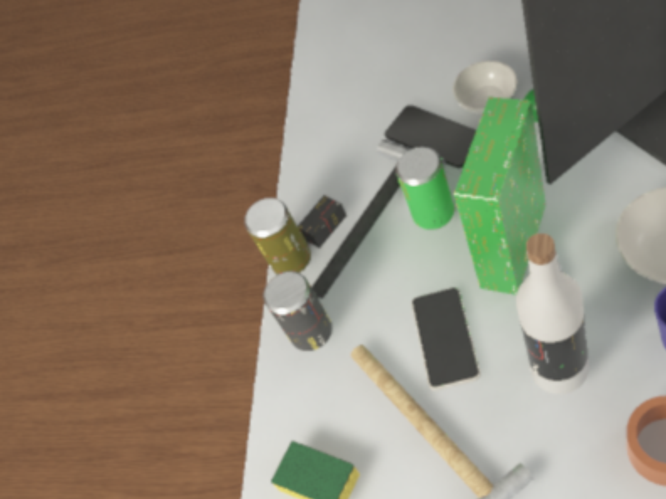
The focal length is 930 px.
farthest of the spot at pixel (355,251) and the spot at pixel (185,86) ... the spot at pixel (185,86)
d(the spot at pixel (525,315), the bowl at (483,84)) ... 0.6 metres
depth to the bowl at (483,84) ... 1.5 metres
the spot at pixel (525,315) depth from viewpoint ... 1.1 metres
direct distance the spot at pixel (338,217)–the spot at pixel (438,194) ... 0.2 metres
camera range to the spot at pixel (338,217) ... 1.4 metres
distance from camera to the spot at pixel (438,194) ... 1.3 metres
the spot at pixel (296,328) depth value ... 1.3 metres
